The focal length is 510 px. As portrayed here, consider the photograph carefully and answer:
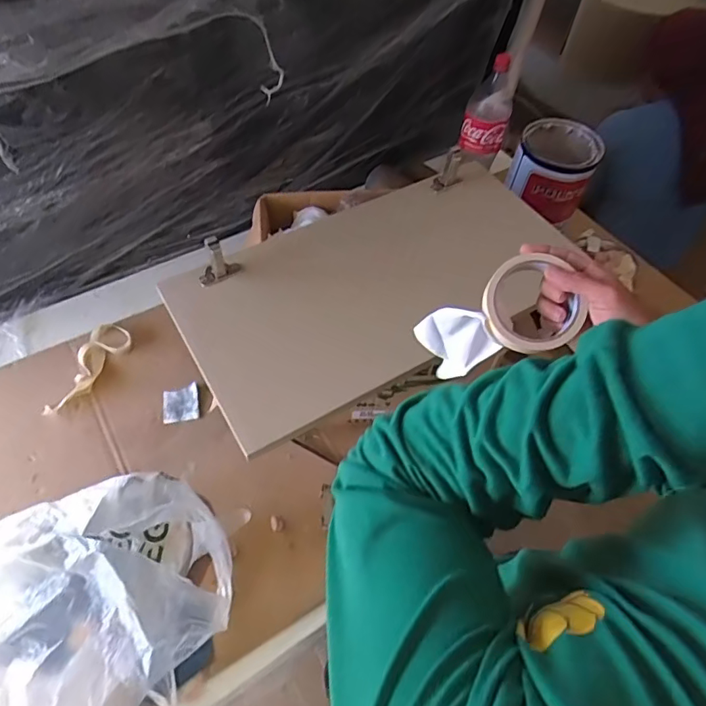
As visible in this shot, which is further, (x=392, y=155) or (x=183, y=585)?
(x=392, y=155)

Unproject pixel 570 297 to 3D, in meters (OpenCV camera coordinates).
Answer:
(0.216, -0.055, 0.509)

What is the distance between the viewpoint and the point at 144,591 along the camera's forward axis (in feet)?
2.026

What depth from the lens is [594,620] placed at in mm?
217

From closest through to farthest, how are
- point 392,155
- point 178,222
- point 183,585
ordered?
1. point 183,585
2. point 178,222
3. point 392,155

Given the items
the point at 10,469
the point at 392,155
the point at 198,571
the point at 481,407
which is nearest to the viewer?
the point at 481,407

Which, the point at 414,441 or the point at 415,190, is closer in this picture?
the point at 414,441

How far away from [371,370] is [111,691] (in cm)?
64.9

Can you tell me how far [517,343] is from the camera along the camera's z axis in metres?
0.515

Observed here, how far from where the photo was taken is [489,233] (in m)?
0.921

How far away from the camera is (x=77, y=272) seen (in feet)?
3.321

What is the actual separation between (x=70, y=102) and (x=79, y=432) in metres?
0.500

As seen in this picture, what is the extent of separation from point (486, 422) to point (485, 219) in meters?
0.710

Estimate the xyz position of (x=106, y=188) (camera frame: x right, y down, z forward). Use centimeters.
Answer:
(-42.5, -28.2, 88.3)

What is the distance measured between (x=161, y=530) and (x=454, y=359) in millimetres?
483

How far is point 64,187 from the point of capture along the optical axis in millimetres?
834

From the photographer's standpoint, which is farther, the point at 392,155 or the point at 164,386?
the point at 392,155

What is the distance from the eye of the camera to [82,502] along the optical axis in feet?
2.221

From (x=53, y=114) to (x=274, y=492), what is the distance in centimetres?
65.0

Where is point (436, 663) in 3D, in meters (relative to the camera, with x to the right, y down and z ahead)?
(0.031, 0.115, 0.190)

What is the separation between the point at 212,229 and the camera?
1.089 metres

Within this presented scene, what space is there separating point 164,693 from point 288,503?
28.4cm

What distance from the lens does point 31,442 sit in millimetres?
818
